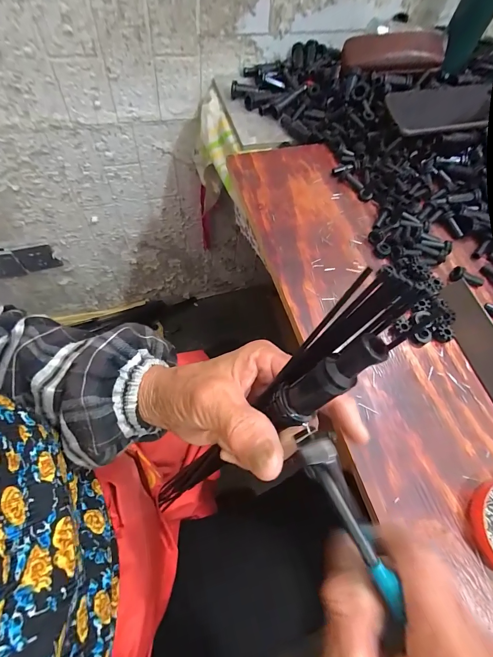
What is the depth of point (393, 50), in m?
0.48
